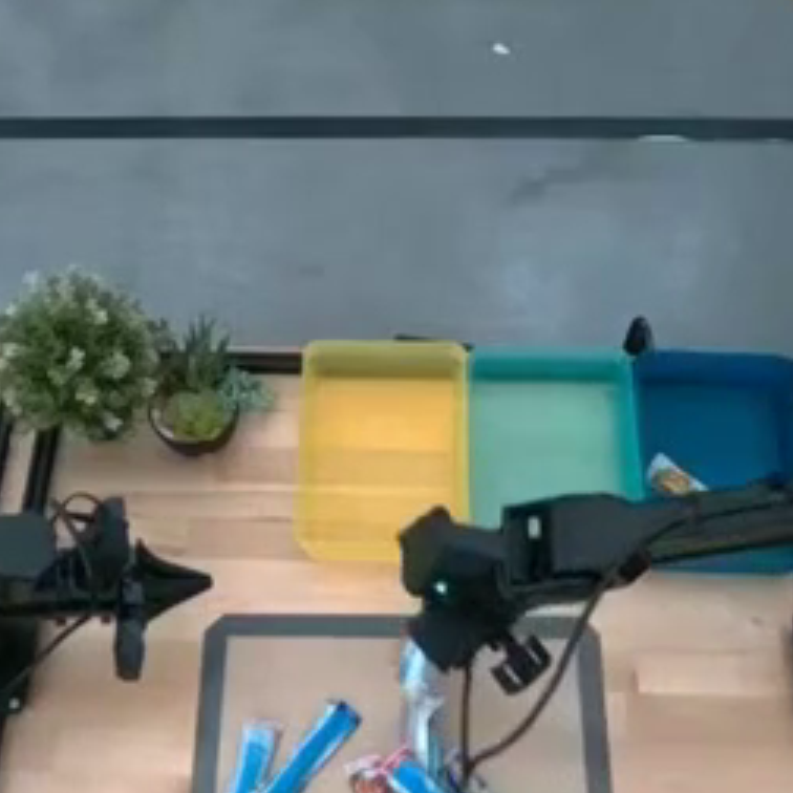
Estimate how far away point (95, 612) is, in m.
0.926
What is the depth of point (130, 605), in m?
0.919
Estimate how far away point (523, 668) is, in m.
0.909
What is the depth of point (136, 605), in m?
0.922
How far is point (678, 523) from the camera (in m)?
0.725
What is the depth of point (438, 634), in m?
0.865
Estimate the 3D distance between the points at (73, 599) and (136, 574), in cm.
7.3
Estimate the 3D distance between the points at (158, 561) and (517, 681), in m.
0.358
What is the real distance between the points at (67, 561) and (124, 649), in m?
0.105
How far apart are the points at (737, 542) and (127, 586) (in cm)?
53.6
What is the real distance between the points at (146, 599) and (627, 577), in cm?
43.9
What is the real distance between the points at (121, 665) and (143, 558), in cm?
11.1
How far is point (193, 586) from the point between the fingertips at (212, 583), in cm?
2.6
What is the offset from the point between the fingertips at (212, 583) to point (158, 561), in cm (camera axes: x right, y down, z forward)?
-4.7, -2.2, -2.3
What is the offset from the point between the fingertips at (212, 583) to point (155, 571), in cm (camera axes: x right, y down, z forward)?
-5.0, -1.3, -2.5
